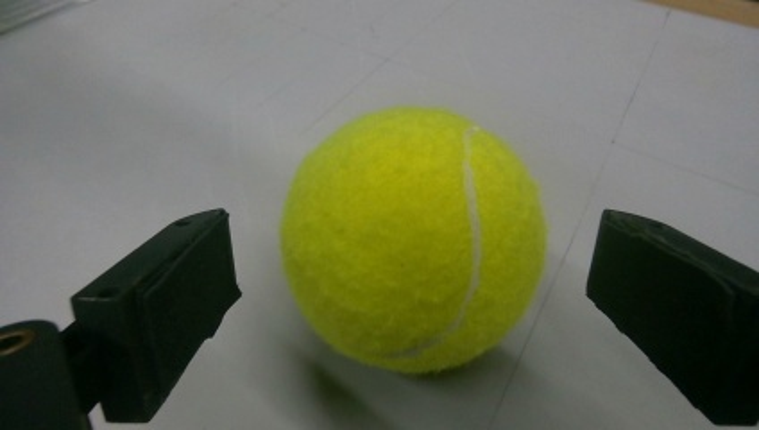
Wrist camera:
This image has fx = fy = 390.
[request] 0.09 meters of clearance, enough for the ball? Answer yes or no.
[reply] yes
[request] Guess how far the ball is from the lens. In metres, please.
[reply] 0.071 meters
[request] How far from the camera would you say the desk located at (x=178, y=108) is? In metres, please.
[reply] 0.186 meters
